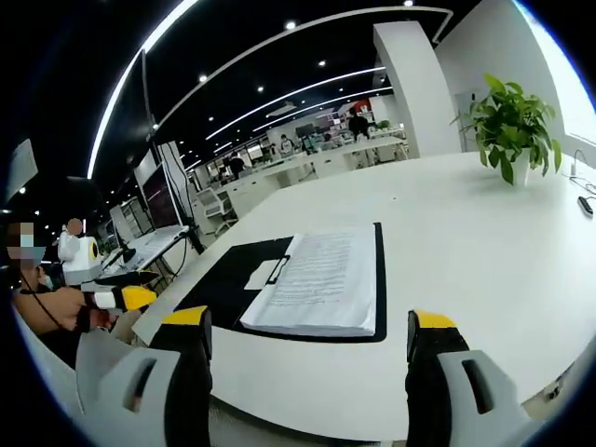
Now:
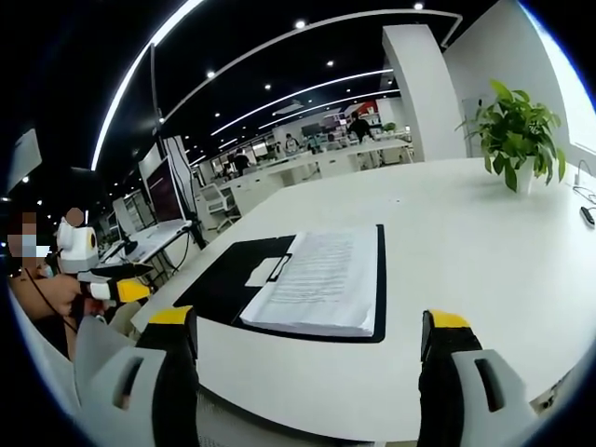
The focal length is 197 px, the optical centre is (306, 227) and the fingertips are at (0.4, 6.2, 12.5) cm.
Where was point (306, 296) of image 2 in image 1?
[306, 297]
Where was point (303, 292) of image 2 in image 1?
[302, 294]
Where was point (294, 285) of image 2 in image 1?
[293, 287]
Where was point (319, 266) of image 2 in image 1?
[318, 267]
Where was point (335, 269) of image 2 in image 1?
[334, 269]
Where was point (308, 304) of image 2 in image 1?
[308, 306]
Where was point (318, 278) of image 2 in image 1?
[316, 279]
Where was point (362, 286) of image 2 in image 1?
[362, 285]
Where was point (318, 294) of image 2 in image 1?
[317, 295]
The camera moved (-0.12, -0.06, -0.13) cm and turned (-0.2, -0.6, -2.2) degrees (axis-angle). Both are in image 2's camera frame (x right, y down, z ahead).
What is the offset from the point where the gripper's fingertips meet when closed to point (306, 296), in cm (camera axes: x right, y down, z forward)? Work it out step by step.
Match in image 1: (306, 297)
Lens distortion: small
Corrected for the turn = (306, 297) rotated by (0.2, 0.6, 2.2) degrees = (305, 296)
Disparity in x = 305 - 306 = -1 px, too small to triangulate
Depth by eye ≈ 30.9 cm
Right of the camera ≈ 0.1 cm
Down from the camera ≈ 11.3 cm
Offset = (right, down, depth) - fingertips = (0.1, 11.3, 30.9) - (0.4, 6.2, 12.5) = (-0.3, 5.1, 18.4) cm
If I closed now, would that point be between the fingertips? no
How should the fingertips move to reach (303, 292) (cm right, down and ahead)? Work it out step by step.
Match in image 1: (302, 294)
Lens distortion: small
Corrected for the turn = (302, 294) rotated by (0.2, 0.6, 2.2) degrees = (302, 293)
Disparity in x = 302 - 303 = -1 px, too small to triangulate
Depth by eye ≈ 32.0 cm
Right of the camera ≈ -0.5 cm
Down from the camera ≈ 11.0 cm
Offset = (right, down, depth) - fingertips = (-0.5, 11.0, 32.0) - (0.4, 6.2, 12.5) = (-0.9, 4.8, 19.5) cm
If I closed now, would that point be between the fingertips? no
